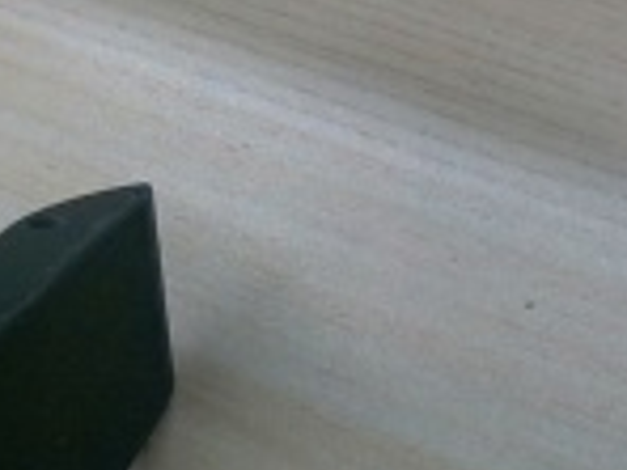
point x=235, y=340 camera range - 14.1 cm.
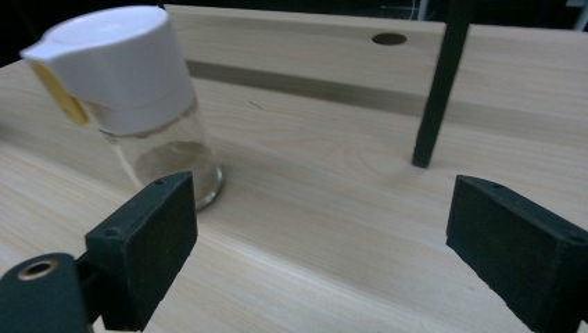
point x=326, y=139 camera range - 27.6 cm.
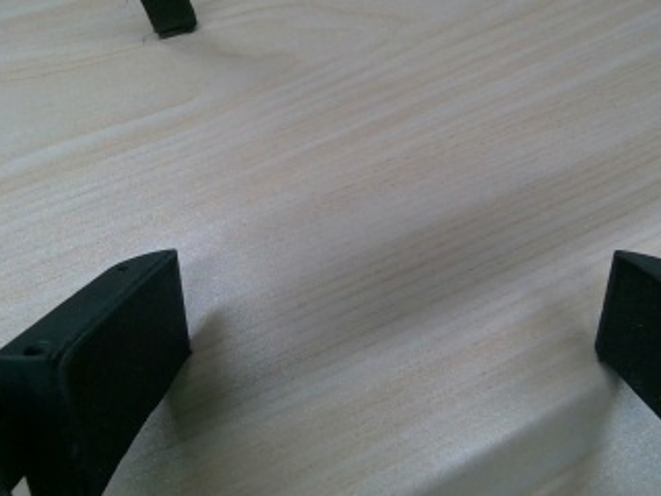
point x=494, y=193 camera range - 13.6 cm.
